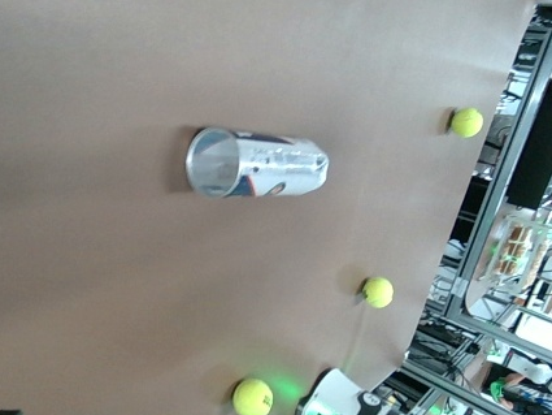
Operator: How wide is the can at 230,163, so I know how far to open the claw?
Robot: roughly 6.8 centimeters
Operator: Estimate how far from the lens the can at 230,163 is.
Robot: 54.1 centimeters or so.
